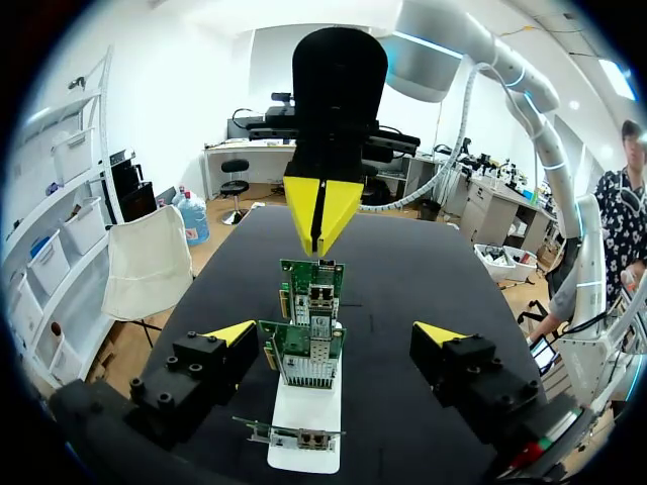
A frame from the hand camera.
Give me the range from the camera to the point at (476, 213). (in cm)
Around 164.2 cm.
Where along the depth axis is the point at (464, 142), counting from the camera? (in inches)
Around 67.6 in.
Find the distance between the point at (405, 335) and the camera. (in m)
Around 0.305 m.
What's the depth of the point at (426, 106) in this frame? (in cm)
Around 223.3 cm.
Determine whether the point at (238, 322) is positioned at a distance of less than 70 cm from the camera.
Yes.
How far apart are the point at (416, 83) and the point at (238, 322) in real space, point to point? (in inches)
Around 16.8 in.
